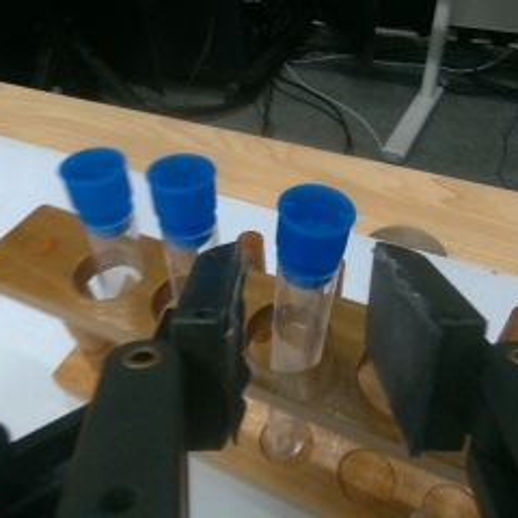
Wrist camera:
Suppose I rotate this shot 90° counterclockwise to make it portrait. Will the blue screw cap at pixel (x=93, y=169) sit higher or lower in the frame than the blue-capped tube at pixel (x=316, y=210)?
lower

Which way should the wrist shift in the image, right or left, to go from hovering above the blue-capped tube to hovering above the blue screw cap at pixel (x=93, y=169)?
left

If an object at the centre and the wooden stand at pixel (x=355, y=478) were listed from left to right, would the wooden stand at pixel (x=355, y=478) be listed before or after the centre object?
after

